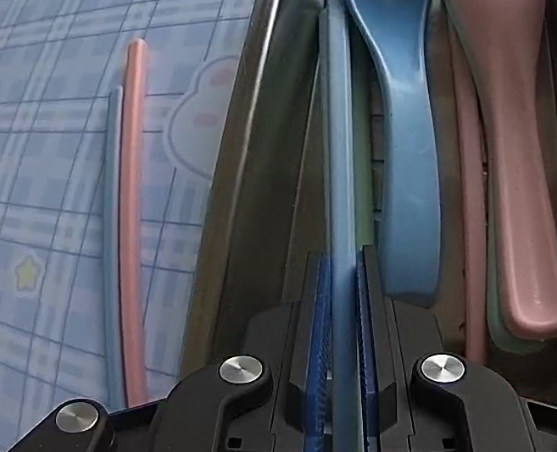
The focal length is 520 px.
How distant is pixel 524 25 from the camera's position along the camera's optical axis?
130 mm

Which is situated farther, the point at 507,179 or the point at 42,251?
the point at 42,251

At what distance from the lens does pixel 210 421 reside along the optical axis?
0.070m

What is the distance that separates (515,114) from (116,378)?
0.485 ft

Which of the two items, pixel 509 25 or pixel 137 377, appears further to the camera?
pixel 137 377

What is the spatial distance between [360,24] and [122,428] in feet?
0.417

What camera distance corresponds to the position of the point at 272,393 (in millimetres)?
79

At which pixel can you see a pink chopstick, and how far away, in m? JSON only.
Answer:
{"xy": [467, 158], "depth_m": 0.141}

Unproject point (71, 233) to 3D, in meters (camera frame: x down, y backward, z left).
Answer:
(0.005, -0.190, 0.079)

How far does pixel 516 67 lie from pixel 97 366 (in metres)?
0.164

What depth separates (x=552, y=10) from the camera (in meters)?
0.128

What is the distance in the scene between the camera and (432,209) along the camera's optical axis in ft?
0.432

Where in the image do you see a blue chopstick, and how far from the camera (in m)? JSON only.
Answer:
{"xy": [342, 124], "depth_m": 0.136}

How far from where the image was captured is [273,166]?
0.142 metres

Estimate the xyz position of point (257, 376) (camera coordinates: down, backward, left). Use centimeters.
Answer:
(2.3, -7.9, 0.4)

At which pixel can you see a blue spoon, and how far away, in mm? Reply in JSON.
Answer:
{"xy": [391, 23], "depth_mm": 153}

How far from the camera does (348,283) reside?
11.9 cm

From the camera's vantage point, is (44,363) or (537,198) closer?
(537,198)

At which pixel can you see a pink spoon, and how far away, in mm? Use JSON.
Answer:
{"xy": [505, 57], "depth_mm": 131}

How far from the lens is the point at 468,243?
13.5 centimetres

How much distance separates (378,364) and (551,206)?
71 mm
